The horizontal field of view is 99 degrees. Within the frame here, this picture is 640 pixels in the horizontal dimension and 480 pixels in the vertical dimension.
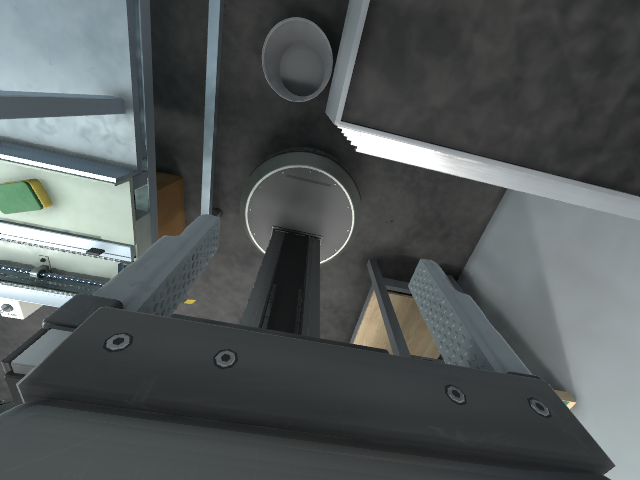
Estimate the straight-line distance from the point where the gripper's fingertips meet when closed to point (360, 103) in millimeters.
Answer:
331

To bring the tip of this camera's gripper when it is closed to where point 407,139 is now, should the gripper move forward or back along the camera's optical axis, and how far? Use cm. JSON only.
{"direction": "forward", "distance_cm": 26.2}

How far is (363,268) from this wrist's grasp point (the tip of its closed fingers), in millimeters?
1478

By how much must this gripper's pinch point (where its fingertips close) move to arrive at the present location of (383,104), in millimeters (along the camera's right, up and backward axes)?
(94, 208, -250)

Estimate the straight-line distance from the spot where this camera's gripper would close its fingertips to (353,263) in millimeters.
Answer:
1451

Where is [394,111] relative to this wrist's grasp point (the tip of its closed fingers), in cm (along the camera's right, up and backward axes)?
(11.1, 19.9, -25.4)

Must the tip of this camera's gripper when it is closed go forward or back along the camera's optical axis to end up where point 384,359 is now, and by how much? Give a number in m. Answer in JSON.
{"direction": "back", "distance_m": 0.088}

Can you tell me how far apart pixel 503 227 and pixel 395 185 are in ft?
1.89

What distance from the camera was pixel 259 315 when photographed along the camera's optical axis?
0.72m

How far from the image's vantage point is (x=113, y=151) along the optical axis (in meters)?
0.61

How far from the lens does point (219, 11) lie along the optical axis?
923mm

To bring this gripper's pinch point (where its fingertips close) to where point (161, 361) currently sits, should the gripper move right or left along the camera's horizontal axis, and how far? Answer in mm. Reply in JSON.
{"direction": "left", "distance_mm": 30}

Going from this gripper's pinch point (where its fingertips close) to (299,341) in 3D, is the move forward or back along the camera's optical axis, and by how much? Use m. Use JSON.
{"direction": "back", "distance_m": 0.089}

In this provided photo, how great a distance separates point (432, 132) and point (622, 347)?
37.44 inches

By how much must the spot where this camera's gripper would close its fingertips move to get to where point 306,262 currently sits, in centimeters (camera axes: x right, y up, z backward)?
(-5.0, -7.6, -85.4)

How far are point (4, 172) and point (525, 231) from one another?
1.74m

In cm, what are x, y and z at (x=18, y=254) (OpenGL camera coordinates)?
(-86.1, -4.1, -77.8)

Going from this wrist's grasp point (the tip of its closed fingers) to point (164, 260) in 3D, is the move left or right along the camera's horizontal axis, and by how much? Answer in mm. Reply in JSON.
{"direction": "left", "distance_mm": 57}

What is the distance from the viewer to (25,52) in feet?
1.75

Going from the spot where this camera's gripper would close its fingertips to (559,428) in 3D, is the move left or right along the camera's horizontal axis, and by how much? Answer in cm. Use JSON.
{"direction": "right", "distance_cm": 5.1}
